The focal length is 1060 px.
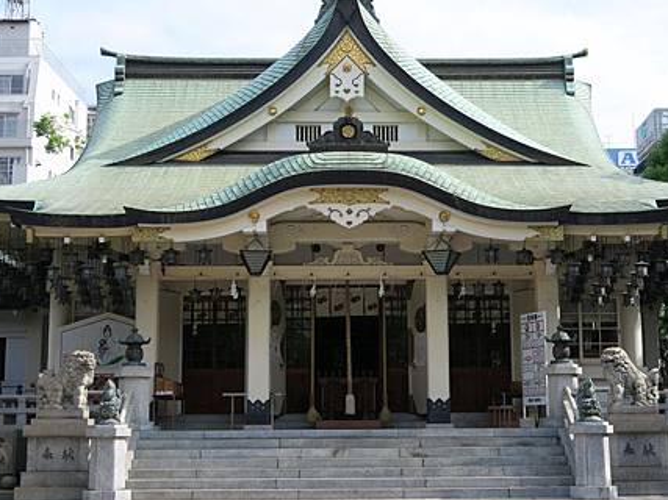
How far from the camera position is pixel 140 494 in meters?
16.6

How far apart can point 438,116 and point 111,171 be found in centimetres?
713

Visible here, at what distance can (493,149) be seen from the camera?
2260cm

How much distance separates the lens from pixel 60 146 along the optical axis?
177ft

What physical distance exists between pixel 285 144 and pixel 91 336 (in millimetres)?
5707

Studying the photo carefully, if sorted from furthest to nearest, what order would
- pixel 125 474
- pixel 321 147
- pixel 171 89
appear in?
pixel 171 89, pixel 321 147, pixel 125 474

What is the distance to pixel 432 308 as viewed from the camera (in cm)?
2048

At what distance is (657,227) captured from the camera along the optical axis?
19246 mm

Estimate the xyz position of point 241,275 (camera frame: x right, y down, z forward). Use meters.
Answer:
(-1.88, 0.53, 21.75)

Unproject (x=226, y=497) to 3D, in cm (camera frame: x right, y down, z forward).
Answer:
(-166, 381, 1646)

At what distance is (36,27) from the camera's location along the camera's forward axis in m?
60.2

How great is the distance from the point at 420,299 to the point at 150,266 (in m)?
5.80

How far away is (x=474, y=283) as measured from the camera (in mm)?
22312

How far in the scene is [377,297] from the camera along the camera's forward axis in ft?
74.6

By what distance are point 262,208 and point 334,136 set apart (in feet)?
6.45

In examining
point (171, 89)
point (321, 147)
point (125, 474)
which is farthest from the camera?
point (171, 89)

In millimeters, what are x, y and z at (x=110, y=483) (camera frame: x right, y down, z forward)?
(-3380, 3535, 16241)

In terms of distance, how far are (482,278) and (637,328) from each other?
10.8 ft

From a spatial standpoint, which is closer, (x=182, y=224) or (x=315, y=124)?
(x=182, y=224)

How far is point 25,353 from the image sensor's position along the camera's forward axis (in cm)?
2504

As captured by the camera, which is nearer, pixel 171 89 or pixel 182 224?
pixel 182 224

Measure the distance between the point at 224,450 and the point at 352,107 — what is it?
851cm
